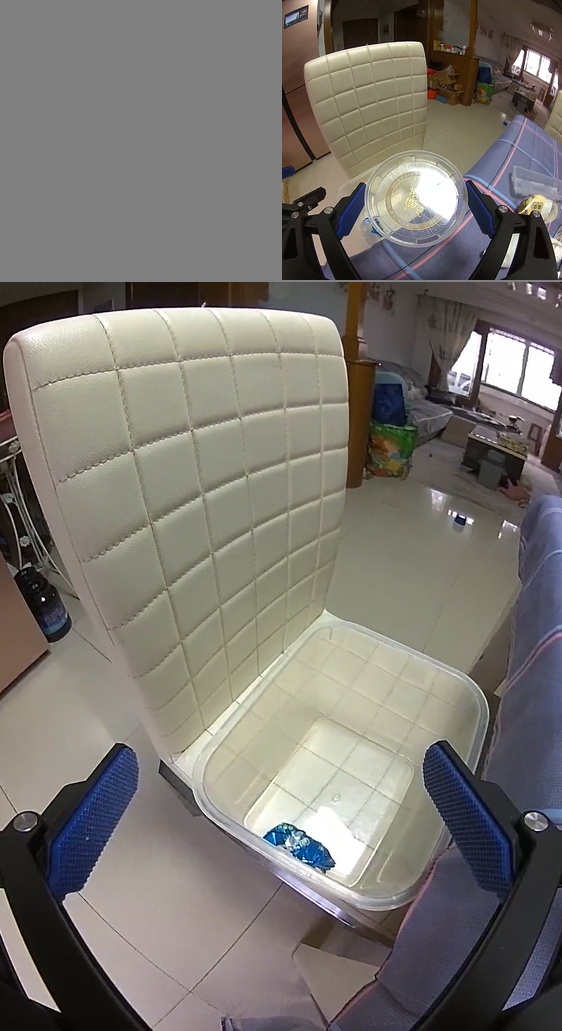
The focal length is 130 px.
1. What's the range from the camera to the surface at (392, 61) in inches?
13.7 inches
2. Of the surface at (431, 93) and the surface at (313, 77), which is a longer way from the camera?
The surface at (431, 93)
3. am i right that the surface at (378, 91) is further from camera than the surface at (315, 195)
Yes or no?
Yes
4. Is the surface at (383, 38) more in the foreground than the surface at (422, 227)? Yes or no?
No
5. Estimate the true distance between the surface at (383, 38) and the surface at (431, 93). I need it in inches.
97.6 inches
